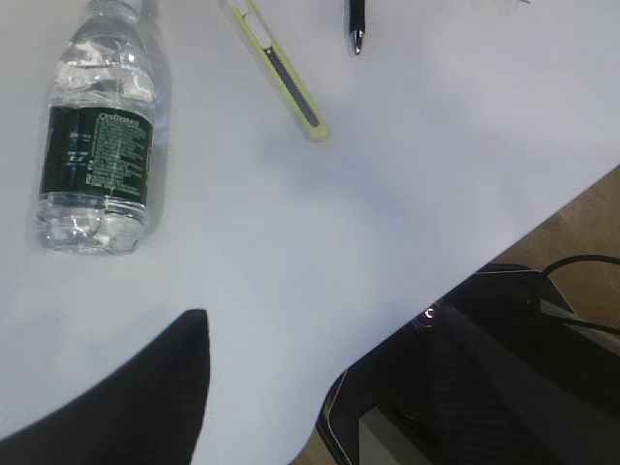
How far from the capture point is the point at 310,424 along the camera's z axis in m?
0.31

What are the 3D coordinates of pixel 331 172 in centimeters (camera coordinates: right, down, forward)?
(1.5, -3.1, 33.9)

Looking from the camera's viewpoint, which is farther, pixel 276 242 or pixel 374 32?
pixel 374 32

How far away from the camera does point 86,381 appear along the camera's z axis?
0.31m

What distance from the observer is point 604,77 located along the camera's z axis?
363 mm

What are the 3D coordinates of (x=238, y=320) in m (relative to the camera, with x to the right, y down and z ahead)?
(-0.048, 0.069, 0.318)

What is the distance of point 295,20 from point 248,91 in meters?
0.07

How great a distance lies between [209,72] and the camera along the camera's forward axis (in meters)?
0.35

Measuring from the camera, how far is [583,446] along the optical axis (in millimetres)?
65

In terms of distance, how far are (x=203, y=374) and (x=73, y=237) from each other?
194 mm

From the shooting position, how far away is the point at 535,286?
2.734 ft

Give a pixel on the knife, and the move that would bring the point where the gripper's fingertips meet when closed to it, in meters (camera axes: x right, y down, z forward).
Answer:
(281,73), offset (-0.023, -0.134, 0.221)

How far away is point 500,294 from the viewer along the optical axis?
943mm

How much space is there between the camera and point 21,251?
1.044ft

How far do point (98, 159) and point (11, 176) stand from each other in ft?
0.32

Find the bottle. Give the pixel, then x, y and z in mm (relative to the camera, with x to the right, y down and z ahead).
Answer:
[97,145], at (-122, -41, 274)

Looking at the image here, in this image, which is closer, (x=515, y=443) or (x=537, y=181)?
(x=515, y=443)

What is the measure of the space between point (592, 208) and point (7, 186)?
1.20 metres

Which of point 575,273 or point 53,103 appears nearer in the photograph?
point 53,103
